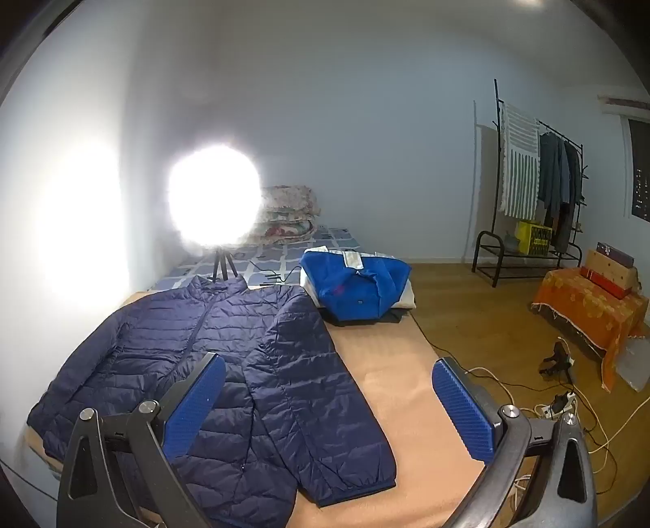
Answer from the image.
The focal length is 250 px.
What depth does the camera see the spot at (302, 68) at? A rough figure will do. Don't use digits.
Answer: One hundred thirty-six centimetres
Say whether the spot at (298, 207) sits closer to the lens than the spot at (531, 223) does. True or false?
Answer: True
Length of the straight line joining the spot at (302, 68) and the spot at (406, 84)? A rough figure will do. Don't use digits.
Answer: Eighty-two centimetres
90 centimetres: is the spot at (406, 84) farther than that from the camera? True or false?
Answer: True
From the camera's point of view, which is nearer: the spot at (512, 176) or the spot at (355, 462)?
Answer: The spot at (355, 462)
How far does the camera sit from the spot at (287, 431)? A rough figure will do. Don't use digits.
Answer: Thirty-four centimetres
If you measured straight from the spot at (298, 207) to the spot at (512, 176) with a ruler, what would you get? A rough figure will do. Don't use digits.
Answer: One hundred seventy centimetres
